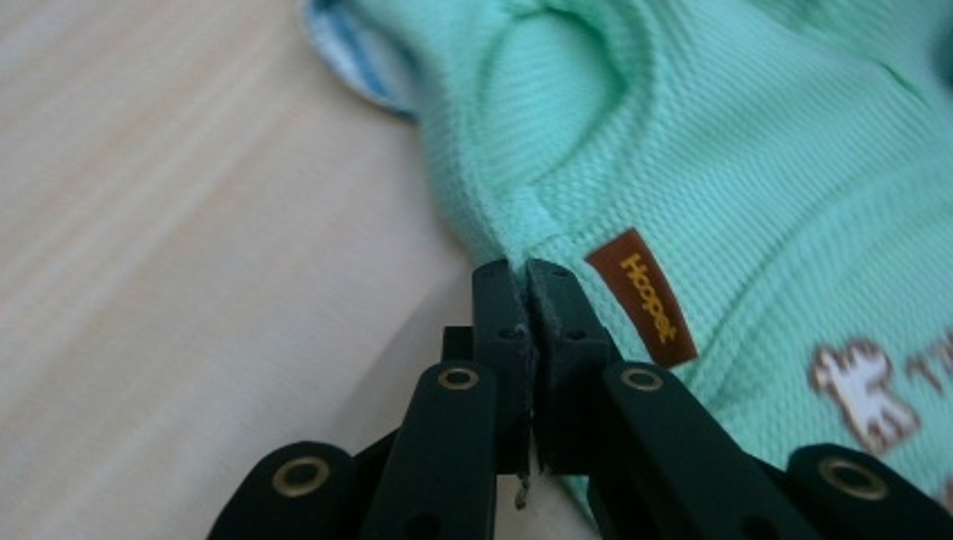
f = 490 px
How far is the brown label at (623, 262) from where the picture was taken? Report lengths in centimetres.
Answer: Roughly 9.7 centimetres from the viewpoint.
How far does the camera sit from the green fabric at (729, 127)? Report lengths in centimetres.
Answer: Approximately 11.2 centimetres.
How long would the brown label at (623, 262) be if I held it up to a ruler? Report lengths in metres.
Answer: That's around 0.027 metres.
